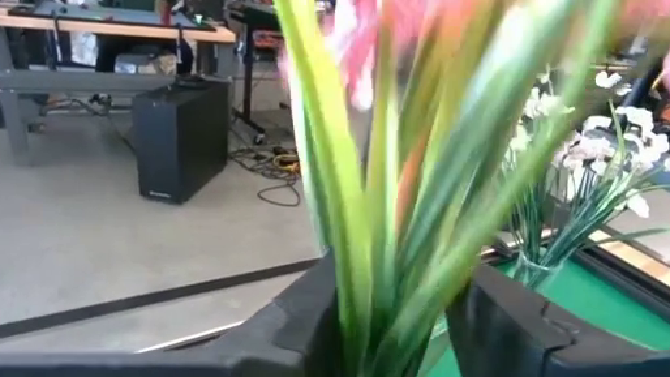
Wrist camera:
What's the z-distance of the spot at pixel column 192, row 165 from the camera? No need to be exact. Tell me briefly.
2.4 m or so.
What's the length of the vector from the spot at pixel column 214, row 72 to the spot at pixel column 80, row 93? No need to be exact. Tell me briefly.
About 0.8 m.
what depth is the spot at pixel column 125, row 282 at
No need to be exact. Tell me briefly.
Approximately 1.8 m.
